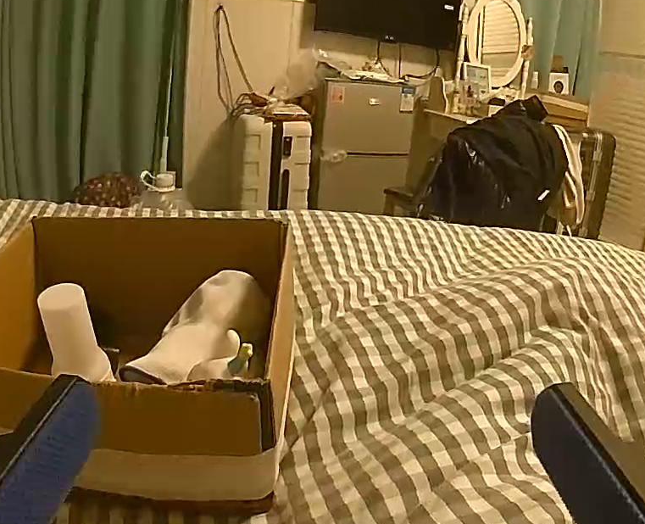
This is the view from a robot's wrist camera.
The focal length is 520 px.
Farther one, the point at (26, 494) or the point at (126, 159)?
The point at (126, 159).
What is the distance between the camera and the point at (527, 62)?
2.46 m from the camera.
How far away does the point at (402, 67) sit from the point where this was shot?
The point at (402, 67) sits about 2.38 m away.
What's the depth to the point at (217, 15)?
About 2.10 m from the camera.
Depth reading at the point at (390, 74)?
About 2.37 m from the camera.
